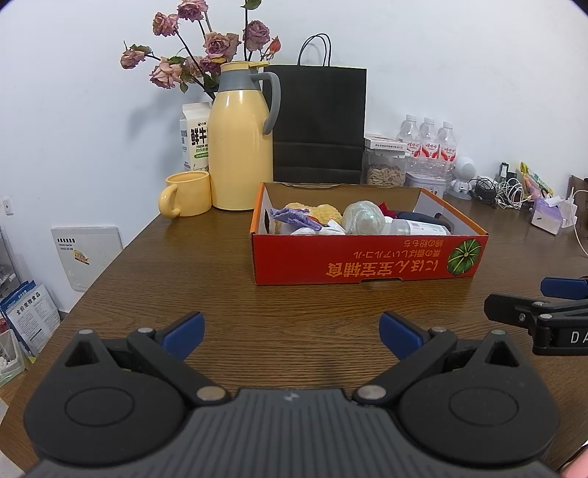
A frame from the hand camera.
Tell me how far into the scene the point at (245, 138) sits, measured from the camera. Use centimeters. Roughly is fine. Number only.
50
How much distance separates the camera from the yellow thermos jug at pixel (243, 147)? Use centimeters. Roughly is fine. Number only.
51
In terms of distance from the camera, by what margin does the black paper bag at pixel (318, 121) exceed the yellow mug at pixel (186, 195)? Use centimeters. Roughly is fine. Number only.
10
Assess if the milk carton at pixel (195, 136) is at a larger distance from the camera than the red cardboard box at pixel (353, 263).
yes
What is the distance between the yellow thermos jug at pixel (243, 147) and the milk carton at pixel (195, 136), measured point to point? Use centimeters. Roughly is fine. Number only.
15
